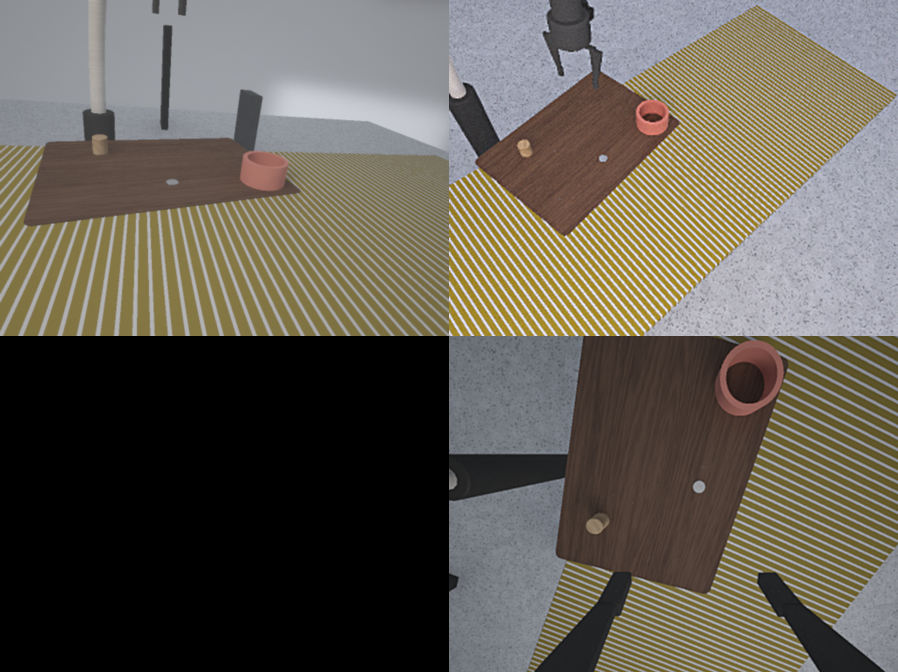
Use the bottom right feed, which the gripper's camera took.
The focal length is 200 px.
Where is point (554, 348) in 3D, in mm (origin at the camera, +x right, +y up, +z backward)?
(-656, 856, -1106)

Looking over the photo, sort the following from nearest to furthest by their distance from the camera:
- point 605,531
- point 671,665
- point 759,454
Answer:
point 759,454
point 605,531
point 671,665

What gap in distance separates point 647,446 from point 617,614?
1.064 feet

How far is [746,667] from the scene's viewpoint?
49.6 centimetres

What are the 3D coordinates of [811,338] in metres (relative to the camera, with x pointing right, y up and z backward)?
(0.226, 0.269, -0.328)

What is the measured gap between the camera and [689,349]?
0.34m

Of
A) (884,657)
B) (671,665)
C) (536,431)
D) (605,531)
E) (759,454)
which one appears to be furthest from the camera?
(884,657)

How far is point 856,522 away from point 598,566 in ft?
1.75

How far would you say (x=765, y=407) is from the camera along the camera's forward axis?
35.4 centimetres

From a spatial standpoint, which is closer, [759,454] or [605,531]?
[759,454]

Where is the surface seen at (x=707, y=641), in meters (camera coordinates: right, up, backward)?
(0.081, -0.326, -0.482)

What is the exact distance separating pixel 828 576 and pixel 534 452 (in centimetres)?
151.6

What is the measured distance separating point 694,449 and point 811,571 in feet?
1.16

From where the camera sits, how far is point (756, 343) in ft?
0.95

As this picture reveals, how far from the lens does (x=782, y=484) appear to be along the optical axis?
38.7 cm

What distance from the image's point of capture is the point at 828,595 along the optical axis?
441 millimetres

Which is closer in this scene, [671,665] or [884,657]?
[671,665]

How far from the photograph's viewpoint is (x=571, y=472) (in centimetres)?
39.4

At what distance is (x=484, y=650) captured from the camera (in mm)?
1642

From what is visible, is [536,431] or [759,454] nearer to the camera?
[759,454]

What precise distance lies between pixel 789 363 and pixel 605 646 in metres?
0.70

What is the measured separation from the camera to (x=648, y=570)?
43.9cm

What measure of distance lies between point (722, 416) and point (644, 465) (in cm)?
16.6
